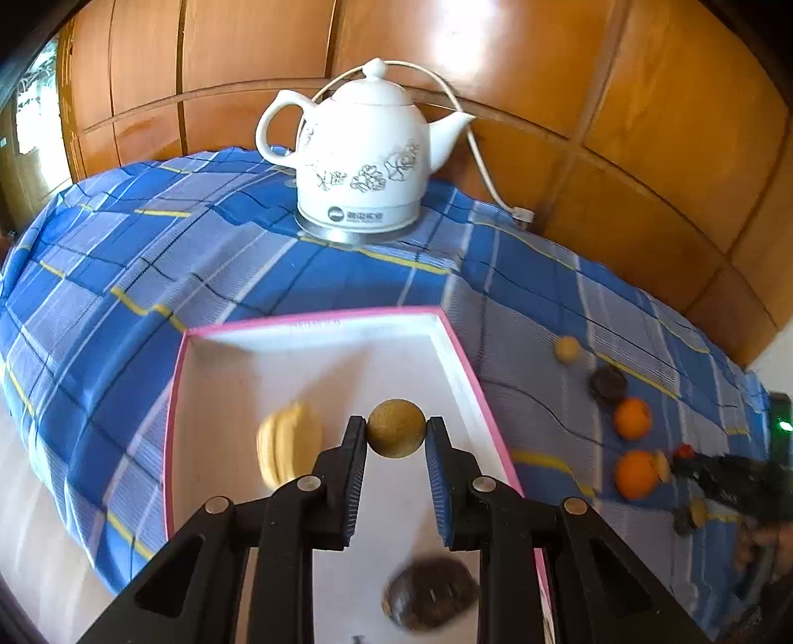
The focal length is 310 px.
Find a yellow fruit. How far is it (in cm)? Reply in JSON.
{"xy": [290, 444], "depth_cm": 14.4}
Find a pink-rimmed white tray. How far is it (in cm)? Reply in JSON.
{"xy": [317, 317], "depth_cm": 20.1}
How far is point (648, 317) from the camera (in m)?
0.35
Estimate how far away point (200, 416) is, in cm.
16.5
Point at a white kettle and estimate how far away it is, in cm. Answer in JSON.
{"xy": [365, 154], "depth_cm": 23.8}
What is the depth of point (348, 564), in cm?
13.2
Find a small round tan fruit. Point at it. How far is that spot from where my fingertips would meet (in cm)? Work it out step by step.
Where the fingertips would meet: at (393, 424), depth ≈ 13.1 cm
Small round tan fruit: at (395, 429), depth ≈ 10.4 cm
Forward = object depth - fingertip depth = 10.4 - 13.1 = -2.7 cm
Right of the fingertips ≈ 0.1 cm
Down from the fingertips ≈ -0.5 cm
Straight-line distance = √(forward² + right² + down²) = √((-2.7)² + 0.1² + (-0.5)²) = 2.7 cm
